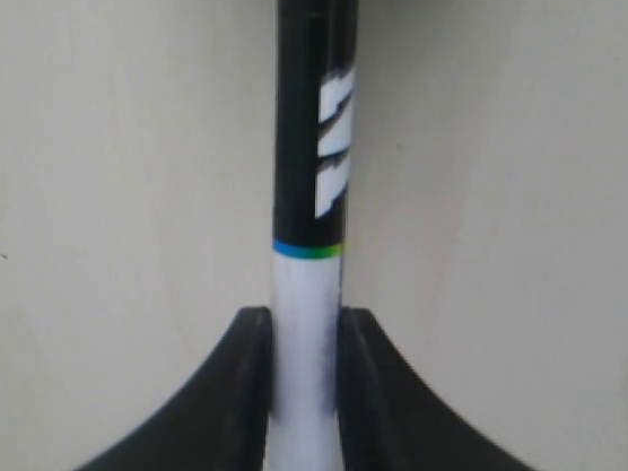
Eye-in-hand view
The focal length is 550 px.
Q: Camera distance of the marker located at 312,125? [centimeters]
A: Its depth is about 9.3 cm.
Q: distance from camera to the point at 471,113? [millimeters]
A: 123 mm, roughly.
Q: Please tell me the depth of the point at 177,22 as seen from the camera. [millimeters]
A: About 134 mm from the camera.
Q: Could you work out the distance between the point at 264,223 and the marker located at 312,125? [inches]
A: It comes to 2.4 in.
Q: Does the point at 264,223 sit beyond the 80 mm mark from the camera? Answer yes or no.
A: yes
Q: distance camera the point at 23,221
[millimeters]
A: Estimated at 177 mm.
